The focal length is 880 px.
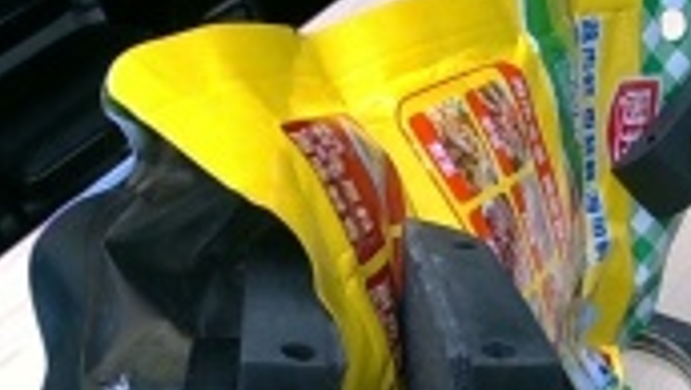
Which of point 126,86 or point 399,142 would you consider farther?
point 399,142

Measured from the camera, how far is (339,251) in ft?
0.34

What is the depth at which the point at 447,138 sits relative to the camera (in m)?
0.15

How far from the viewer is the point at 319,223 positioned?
10.1 cm

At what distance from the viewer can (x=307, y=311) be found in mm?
91

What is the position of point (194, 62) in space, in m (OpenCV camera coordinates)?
(-0.018, -0.016, 0.107)

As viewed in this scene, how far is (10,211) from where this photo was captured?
4.347ft

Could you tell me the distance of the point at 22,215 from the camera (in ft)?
4.28

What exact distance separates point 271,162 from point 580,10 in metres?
0.12

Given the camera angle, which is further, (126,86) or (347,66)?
(347,66)

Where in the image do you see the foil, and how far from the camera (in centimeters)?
(459, 118), 15.3 centimeters

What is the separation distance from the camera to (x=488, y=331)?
8.7 cm

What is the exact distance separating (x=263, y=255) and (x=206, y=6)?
1.85m

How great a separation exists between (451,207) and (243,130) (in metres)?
0.05

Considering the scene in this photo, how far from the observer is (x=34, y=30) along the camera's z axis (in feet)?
5.82

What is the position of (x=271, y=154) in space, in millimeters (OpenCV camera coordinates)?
(-9, -4, 102)

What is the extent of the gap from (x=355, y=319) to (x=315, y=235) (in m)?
0.01
